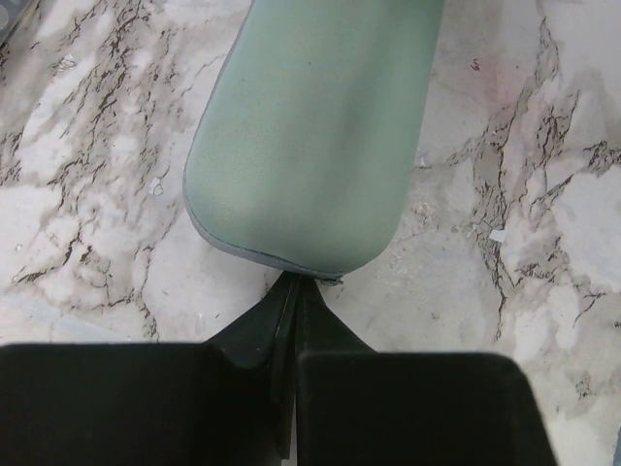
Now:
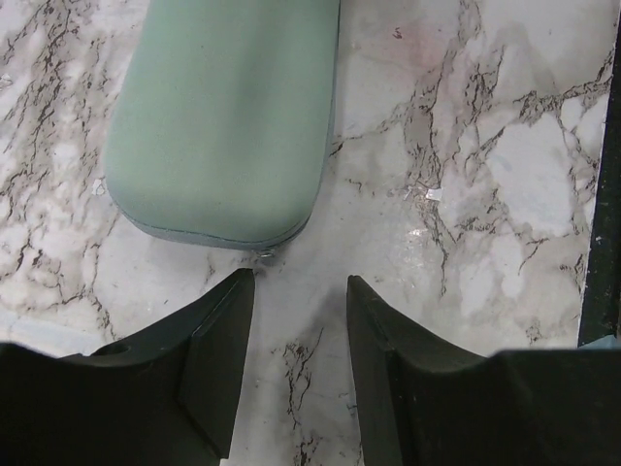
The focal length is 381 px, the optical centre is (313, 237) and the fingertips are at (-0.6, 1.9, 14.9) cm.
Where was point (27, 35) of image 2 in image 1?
[95, 16]
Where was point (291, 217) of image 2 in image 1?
[372, 253]
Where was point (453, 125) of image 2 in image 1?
[522, 167]
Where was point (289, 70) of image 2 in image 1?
[388, 97]
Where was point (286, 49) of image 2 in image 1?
[387, 76]
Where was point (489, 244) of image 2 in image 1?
[547, 292]
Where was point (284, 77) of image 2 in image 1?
[383, 104]
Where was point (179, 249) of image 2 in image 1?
[237, 262]
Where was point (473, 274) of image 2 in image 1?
[529, 321]
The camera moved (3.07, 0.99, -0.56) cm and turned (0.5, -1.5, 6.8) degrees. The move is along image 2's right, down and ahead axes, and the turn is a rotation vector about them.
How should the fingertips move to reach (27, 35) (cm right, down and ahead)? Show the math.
Same point in image 1: (95, 16)
Lens distortion: small
Without the rotation = (95, 16) rotated by (-0.5, 1.5, -6.8) degrees = (85, 50)
Disparity in x = 85 - 27 = 58 px
Pixels from centre = 85 - 313 = -228 px
Depth = (focal length × move right - pixels from centre × move ahead) / disparity = (381 × 3.07 - (-228) × (-0.56)) / 58 = (1169.67 - 127.68) / 58 = 1041.99 / 58 = 18.0 cm
Right of the camera ≈ -13.7 cm
Down from the camera ≈ -9.7 cm
Offset = (right, down, depth) - fingertips = (-13.7, -9.7, 18.0) - (-0.6, 1.9, 14.9) = (-13.1, -11.6, 3.1) cm
Between the fingers? no
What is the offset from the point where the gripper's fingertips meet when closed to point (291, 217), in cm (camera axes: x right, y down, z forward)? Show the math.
Same point in image 1: (372, 253)
Lens distortion: small
Without the rotation = (372, 253) rotated by (-0.5, 1.5, -6.8) degrees = (384, 249)
Disparity in x = 384 - 291 = 93 px
Pixels from centre = 384 - 313 = 71 px
Depth = (focal length × move right - pixels from centre × move ahead) / disparity = (381 × 3.07 - 71 × (-0.56)) / 93 = (1169.67 - (-39.76)) / 93 = 1209.43 / 93 = 13.0 cm
Right of the camera = (x - centre x) × depth / focal length = (291 - 313) × 13.0 / 381 = -0.8 cm
Down from the camera = (y - centre y) × depth / focal length = (217 - 237) × 13.0 / 381 = -0.7 cm
Offset = (right, down, depth) - fingertips = (-0.8, -0.7, 13.0) - (-0.6, 1.9, 14.9) = (-0.2, -2.6, -1.9) cm
Between the fingers? no
